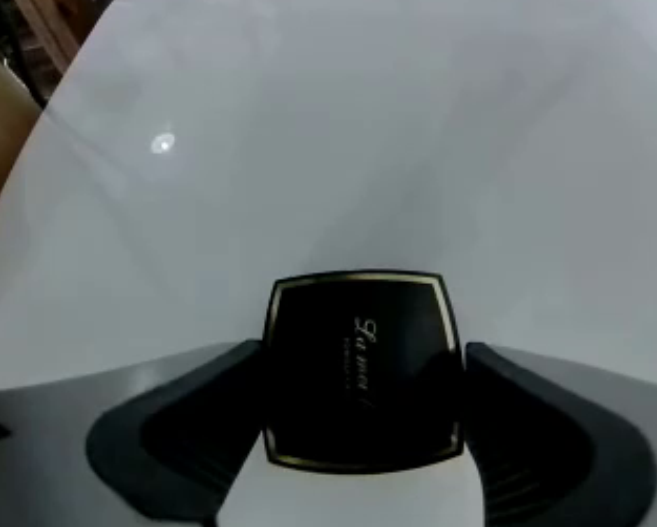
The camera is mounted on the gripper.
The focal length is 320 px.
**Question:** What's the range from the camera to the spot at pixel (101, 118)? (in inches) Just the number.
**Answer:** 7.2

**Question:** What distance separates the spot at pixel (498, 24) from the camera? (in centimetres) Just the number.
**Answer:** 19.2

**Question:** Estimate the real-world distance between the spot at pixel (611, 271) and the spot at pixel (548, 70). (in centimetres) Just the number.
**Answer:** 15.5

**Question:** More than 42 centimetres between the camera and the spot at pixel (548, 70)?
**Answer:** no

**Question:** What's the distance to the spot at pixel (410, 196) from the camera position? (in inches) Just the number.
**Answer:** 5.8

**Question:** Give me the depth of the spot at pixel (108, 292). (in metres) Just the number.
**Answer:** 0.144

